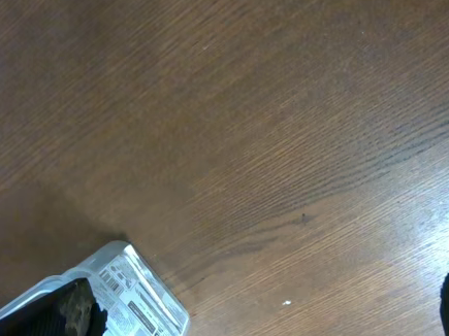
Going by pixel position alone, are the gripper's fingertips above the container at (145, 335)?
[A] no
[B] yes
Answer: B
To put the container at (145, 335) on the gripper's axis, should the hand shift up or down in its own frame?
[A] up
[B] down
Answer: B
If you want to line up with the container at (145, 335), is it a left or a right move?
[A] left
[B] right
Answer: A
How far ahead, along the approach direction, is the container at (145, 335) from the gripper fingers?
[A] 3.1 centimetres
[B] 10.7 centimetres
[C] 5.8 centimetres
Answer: B
